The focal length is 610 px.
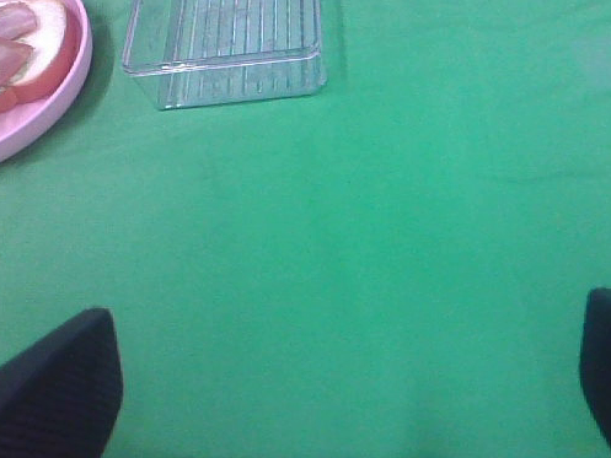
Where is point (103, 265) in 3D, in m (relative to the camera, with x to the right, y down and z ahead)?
(-0.122, 0.022, 0.386)

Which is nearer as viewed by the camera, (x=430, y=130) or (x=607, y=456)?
(x=607, y=456)

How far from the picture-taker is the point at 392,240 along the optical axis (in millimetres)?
366

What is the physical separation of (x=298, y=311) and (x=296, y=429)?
0.204ft

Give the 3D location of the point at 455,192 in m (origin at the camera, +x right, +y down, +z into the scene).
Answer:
(0.093, -0.023, 0.374)

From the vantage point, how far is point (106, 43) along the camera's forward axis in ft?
1.58

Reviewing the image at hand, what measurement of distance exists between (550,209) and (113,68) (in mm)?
328

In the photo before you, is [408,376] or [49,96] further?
[49,96]

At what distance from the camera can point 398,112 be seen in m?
0.41

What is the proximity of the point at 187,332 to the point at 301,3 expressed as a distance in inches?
10.70

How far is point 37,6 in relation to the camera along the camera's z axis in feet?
1.54

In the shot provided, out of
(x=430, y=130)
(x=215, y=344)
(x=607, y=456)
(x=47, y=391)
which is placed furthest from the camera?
(x=430, y=130)

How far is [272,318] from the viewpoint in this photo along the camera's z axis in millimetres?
354

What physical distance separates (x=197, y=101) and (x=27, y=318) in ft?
0.58

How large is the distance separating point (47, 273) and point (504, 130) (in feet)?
0.98

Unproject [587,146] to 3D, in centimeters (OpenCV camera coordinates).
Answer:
(17.7, -5.2, 37.7)

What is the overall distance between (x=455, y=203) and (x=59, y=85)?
292 mm

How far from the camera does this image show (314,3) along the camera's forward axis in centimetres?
45.4

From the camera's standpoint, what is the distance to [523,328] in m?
0.33

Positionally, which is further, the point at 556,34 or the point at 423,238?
the point at 556,34

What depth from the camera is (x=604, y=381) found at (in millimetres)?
112

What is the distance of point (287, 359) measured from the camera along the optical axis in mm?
342

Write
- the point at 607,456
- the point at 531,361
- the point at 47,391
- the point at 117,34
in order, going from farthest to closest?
the point at 117,34 > the point at 531,361 > the point at 607,456 > the point at 47,391
